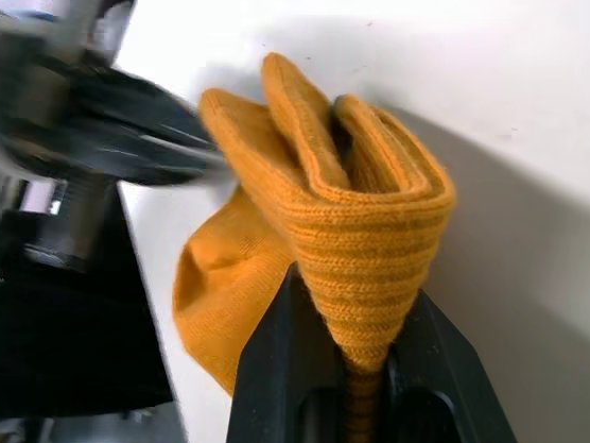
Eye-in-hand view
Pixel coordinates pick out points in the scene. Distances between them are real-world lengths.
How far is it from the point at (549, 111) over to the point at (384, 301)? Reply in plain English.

Taking depth into account, the point at (549, 111) and the point at (384, 301) are 2.5 inches apart.

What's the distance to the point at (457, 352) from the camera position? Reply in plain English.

The distance between the lens and the point at (457, 352) is 2.5 inches.

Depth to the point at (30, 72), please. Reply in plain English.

The range from the camera to the point at (30, 72) is 5.7 inches.

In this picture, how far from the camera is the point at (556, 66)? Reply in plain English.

The estimated depth of the point at (556, 66) from the camera is 3.6 inches.

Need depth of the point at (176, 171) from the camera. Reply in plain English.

The camera sees the point at (176, 171) at a depth of 5.2 inches.

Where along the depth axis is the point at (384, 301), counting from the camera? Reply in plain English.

From where the picture was taken, the point at (384, 301) is about 2.4 inches away.

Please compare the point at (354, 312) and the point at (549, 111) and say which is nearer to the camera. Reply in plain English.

Of the point at (354, 312) and the point at (549, 111), nearest the camera position is the point at (354, 312).

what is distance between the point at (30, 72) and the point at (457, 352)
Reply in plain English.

distance from the point at (30, 72) to the point at (457, 352) is roughly 6.2 inches

